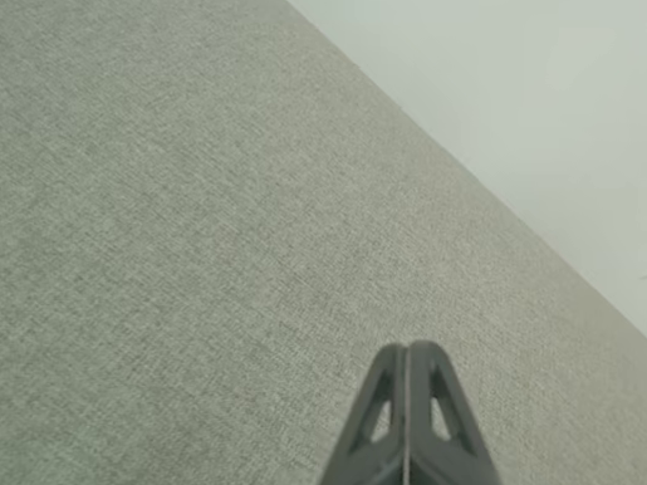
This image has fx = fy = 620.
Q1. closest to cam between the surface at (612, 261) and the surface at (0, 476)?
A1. The surface at (0, 476), I think.

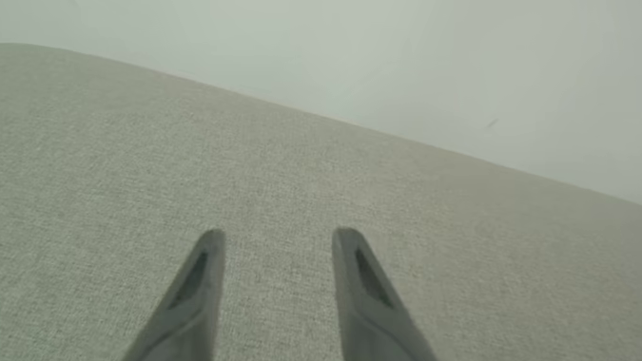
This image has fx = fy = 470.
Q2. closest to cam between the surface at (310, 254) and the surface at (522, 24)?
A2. The surface at (310, 254), I think.

